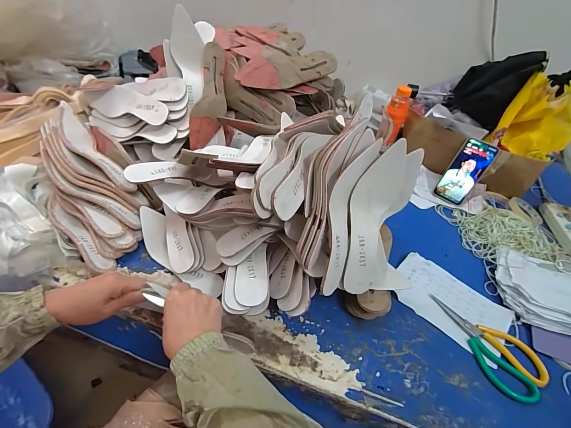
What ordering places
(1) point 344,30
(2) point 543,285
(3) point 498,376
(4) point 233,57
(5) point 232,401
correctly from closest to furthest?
(5) point 232,401
(3) point 498,376
(2) point 543,285
(4) point 233,57
(1) point 344,30

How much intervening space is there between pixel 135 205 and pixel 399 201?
0.506 metres

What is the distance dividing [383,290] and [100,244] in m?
0.512

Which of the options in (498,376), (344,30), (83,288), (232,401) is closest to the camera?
(232,401)

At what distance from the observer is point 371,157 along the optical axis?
17.01 inches

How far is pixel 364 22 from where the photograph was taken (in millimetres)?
895

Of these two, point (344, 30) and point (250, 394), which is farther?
point (344, 30)

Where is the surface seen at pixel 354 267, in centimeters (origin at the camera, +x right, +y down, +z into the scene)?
(10.7, 8.4, 43.6)

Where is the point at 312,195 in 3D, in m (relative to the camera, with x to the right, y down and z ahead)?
(0.039, -0.026, 0.405)

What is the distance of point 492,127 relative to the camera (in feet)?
2.457

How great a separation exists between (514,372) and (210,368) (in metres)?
0.471

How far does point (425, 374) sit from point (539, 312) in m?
0.251

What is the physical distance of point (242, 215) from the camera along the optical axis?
0.464m

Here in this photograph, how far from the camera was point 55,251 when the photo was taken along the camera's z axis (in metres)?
0.496

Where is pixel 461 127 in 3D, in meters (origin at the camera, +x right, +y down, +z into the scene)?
(0.446, -0.219, 0.706)

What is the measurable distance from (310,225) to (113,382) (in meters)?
1.006

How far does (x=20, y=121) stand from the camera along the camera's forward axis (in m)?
0.576

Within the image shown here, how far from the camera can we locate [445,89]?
850mm

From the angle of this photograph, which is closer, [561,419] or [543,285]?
[561,419]

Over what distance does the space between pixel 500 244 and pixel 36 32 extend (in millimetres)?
1408

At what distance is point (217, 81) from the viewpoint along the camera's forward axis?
0.601m

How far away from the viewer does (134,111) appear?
0.590 metres
